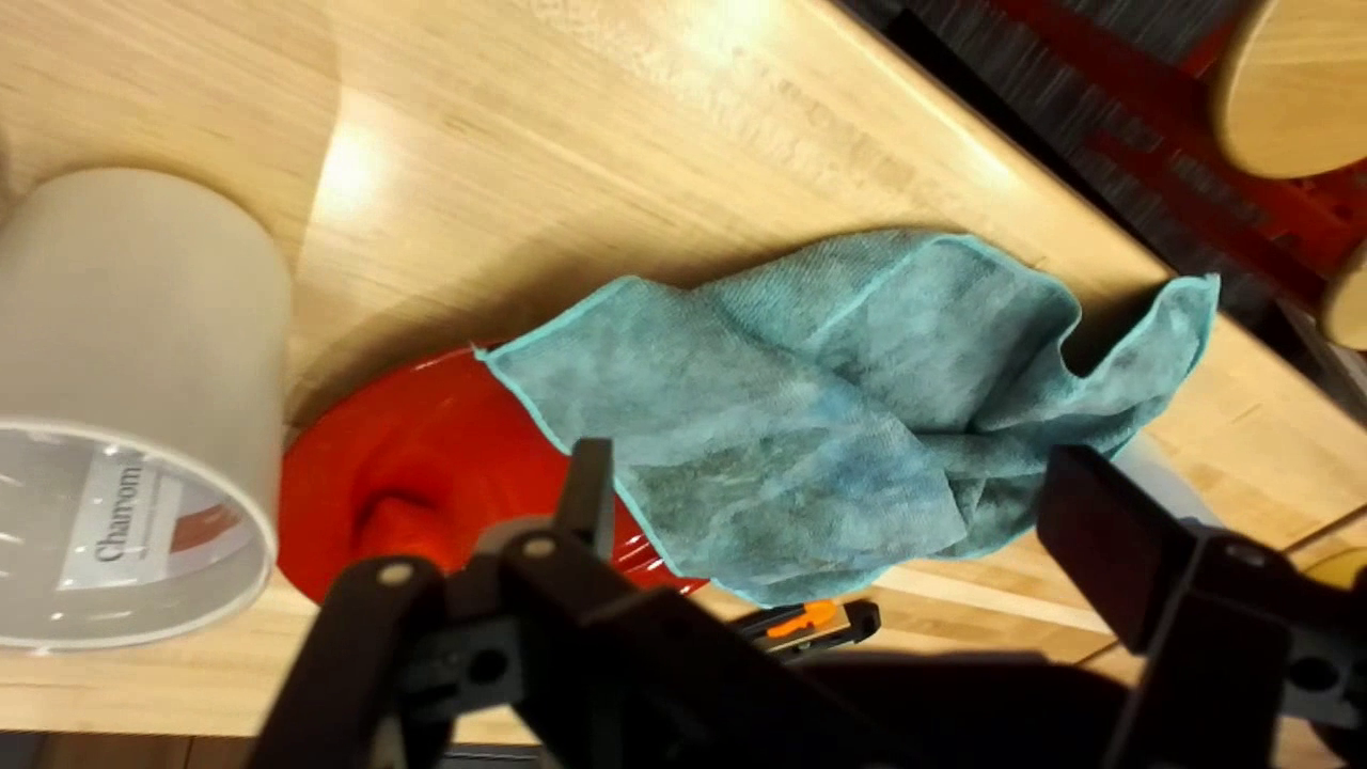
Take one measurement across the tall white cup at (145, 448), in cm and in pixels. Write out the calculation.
Actual span ≈ 14.2 cm
Edges: (145, 171), (145, 643)
Apparent span = 643 - 171 = 472 px
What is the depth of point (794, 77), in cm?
27.5
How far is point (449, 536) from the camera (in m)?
0.39
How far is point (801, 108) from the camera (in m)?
0.28
